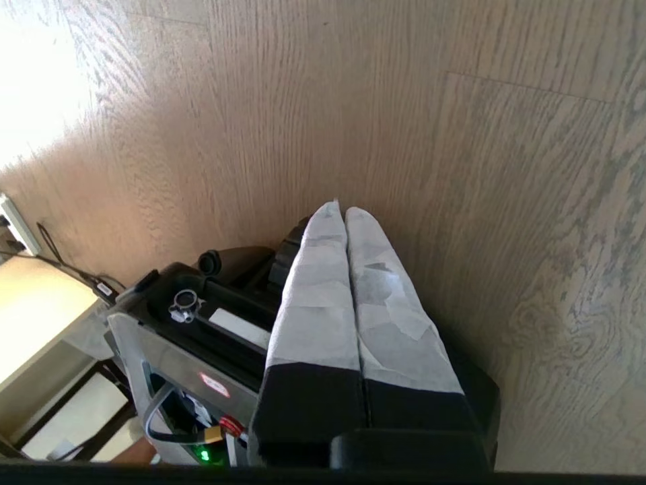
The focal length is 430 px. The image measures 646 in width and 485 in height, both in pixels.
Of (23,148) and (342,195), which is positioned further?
(23,148)

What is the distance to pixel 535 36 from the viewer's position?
12.81 inches

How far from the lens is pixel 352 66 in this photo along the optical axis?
0.413 meters

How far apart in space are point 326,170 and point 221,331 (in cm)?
22.5

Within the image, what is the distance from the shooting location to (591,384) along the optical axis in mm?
507

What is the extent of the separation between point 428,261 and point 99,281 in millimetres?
997

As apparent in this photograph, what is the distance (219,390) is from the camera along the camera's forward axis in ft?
1.283

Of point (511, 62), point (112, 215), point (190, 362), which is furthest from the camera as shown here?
point (112, 215)

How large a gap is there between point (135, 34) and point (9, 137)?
0.608 metres

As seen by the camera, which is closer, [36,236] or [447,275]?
[447,275]

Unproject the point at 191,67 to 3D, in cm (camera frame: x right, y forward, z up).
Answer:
(-15.9, 51.8, 21.2)

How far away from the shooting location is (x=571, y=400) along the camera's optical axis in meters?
0.540

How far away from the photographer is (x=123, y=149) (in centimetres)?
71.4

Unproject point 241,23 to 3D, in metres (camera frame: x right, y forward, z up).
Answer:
(-0.085, 0.443, 0.225)

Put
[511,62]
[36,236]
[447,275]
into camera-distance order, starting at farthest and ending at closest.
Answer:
[36,236]
[447,275]
[511,62]

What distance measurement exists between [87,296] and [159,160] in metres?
0.734

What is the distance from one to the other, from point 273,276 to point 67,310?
3.285ft

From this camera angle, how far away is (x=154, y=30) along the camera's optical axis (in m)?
0.510

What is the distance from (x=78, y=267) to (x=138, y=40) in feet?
3.003

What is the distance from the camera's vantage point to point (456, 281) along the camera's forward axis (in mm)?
515

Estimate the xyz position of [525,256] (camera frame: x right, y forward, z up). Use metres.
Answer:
(0.202, 0.446, -0.013)

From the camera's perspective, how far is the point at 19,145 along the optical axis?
0.922 meters

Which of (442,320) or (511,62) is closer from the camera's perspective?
(511,62)
